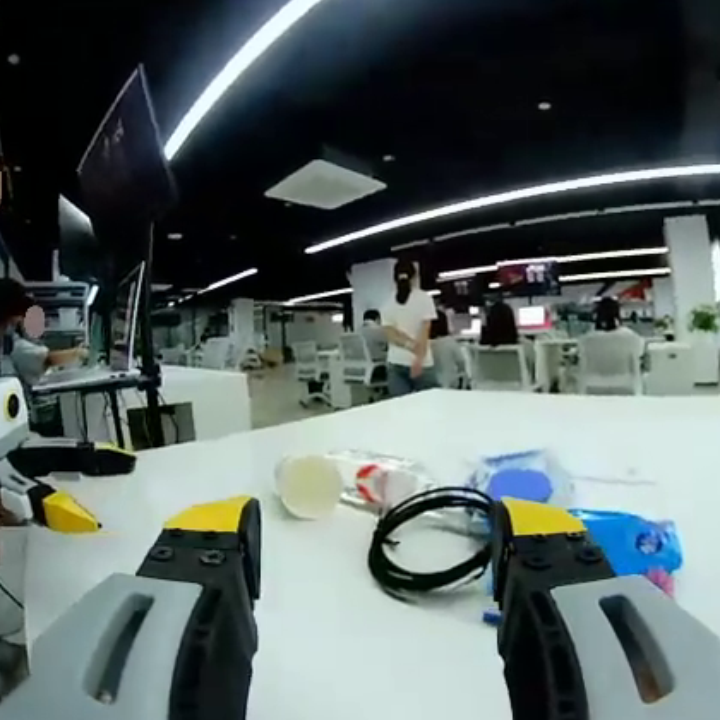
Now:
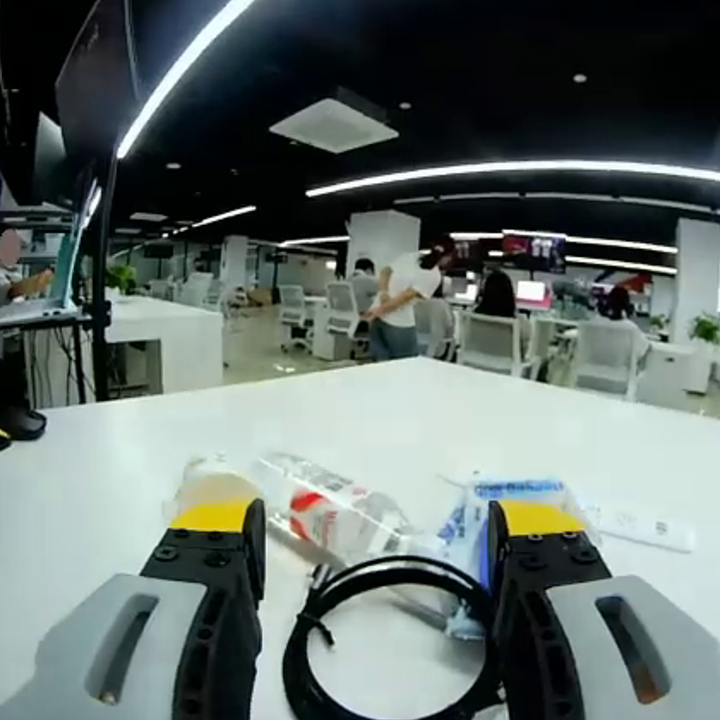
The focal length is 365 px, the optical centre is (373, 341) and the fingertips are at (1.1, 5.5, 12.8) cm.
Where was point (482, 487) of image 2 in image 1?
[491, 460]
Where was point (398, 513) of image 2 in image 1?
[429, 470]
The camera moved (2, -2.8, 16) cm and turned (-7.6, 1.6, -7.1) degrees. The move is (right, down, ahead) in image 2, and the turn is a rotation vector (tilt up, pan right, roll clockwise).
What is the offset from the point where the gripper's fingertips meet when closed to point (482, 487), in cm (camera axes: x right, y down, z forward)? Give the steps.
Match in image 1: (491, 460)
Lens distortion: noticeable, but triangulation still works here
Without the rotation = (491, 460) rotated by (7.6, -1.6, 7.1) degrees = (464, 420)
Shift in y = 420 - 487 = -67 px
Pixels from centre = 420 - 341 = 79 px
Depth = (focal length * move down - pixels from centre * move ahead) / shift = (365 * (-2.8) - 79 * 16) / (-67) = (-1022 - 1264) / (-67) = -2286 / (-67) = 34.1 cm
Right of the camera ~ 11.2 cm
Down from the camera ~ 15.0 cm
Offset = (right, down, depth) - fingertips = (11.2, 15.0, 34.1) - (1.1, 5.5, 12.8) = (10.1, 9.5, 21.3) cm
Is that point where the fingertips would close? no
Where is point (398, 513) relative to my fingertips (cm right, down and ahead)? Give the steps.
Match in image 1: (429, 470)
Lens distortion: noticeable, but triangulation still works here
Without the rotation = (429, 470) rotated by (7.6, -1.6, 7.1) degrees = (404, 422)
Shift in y = 422 - 513 = -91 px
Pixels from centre = 422 - 341 = 81 px
Depth = (focal length * move down - pixels from centre * move ahead) / shift = (365 * (-2.8) - 81 * 16) / (-91) = (-1022 - 1296) / (-91) = -2318 / (-91) = 25.5 cm
Right of the camera ~ 1.9 cm
Down from the camera ~ 13.1 cm
Offset = (right, down, depth) - fingertips = (1.9, 13.1, 25.5) - (1.1, 5.5, 12.8) = (0.8, 7.6, 12.7) cm
Is that point where the fingertips would close? no
